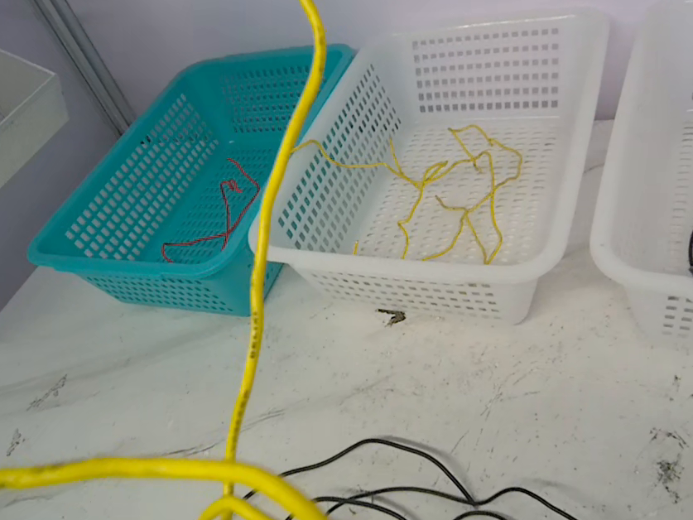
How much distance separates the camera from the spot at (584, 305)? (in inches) around 18.0 in
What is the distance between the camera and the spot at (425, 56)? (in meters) around 0.654 m
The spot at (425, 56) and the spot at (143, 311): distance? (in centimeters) around 42.0 cm
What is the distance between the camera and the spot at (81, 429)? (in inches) around 21.3 in
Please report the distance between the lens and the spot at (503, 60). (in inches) around 24.3 in
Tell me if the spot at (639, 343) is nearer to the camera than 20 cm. no
